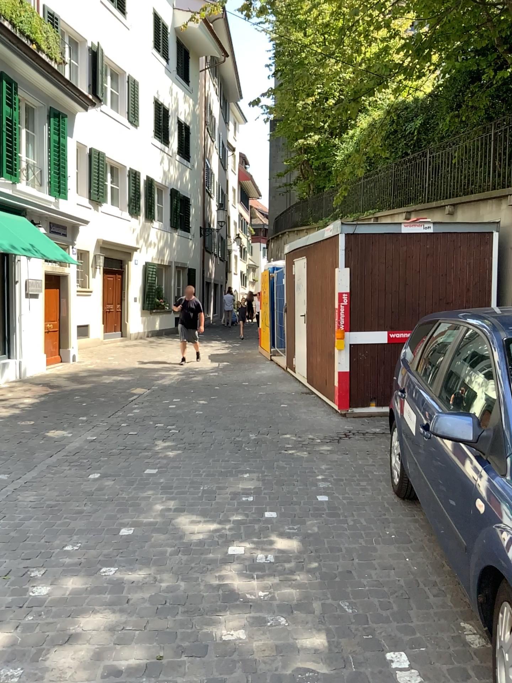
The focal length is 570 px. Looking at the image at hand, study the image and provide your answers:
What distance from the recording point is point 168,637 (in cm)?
261

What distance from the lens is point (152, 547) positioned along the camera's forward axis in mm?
3590

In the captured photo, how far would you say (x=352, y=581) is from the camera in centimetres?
312

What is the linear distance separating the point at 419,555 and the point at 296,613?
997mm

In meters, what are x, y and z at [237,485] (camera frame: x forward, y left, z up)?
(4.66, 0.16, -1.19)

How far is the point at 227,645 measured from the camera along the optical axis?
100 inches

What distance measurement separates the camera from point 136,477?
4.87 metres

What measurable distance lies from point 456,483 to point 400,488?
1.95 metres

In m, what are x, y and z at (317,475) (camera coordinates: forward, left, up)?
(4.89, -0.52, -1.16)

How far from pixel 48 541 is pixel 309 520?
1742 millimetres

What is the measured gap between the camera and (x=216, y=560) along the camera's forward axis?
340 cm

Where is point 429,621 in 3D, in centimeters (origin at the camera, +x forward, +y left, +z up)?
(271, -82, -134)

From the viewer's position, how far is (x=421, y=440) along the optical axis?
3143 mm

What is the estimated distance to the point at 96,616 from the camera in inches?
110

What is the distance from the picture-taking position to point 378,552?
11.4 feet
